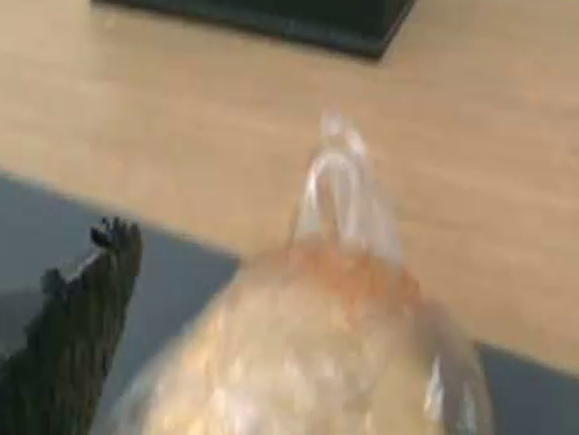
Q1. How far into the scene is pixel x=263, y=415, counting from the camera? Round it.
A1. 12 centimeters

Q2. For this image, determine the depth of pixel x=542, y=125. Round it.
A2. 28 centimeters

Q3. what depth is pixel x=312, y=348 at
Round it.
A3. 13 centimeters

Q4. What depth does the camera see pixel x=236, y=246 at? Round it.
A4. 24 centimeters

